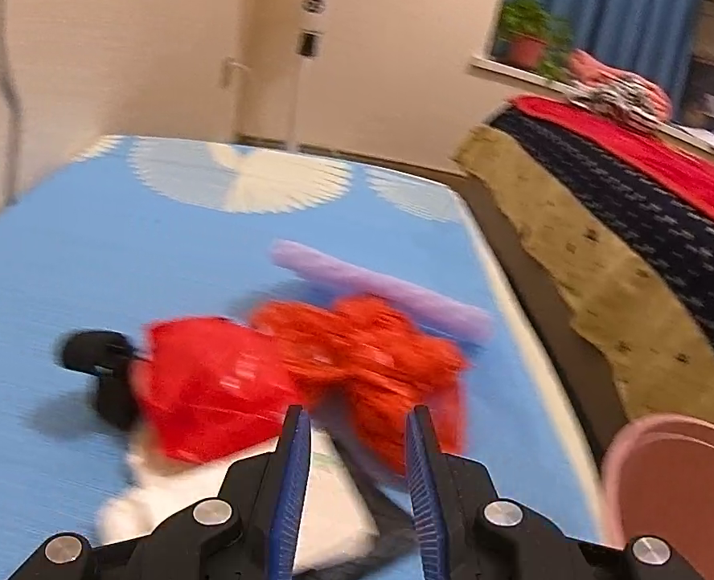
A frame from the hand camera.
[INFO] the point at (x=88, y=431) depth estimate: 0.219 m.
[INFO] the point at (x=465, y=290) depth estimate: 0.413 m.
[INFO] the point at (x=476, y=79) depth estimate: 1.583 m.
